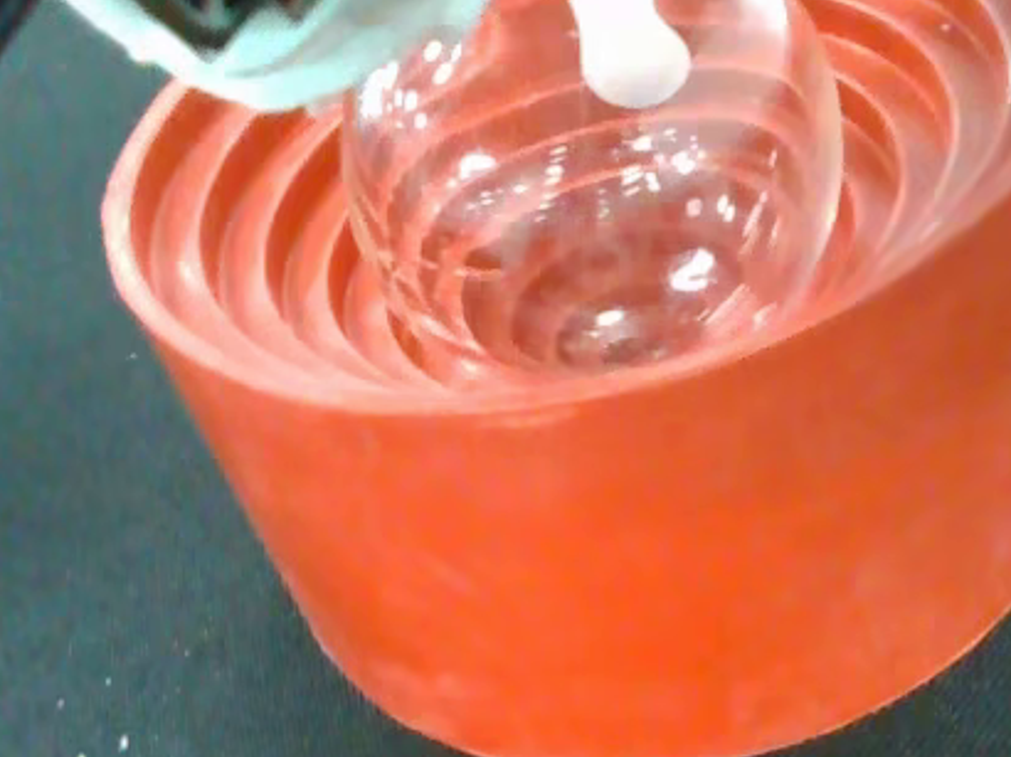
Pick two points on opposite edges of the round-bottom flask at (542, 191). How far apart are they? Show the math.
Physical size ~ 4.8 cm
Endpoints: (348, 191), (839, 191)
Apparent size = 839 - 348 = 491 px
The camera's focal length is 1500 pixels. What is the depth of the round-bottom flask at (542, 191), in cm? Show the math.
Depth = focal length * physical size / apparent size = 1500 * 4.8 / 491 = 14.7 cm
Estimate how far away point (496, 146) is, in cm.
14.5
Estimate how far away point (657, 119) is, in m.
0.14
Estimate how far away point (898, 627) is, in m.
0.14
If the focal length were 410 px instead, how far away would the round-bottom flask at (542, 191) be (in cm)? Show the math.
Depth = focal length * physical size / apparent size = 410 * 4.8 / 491 = 4.0 cm
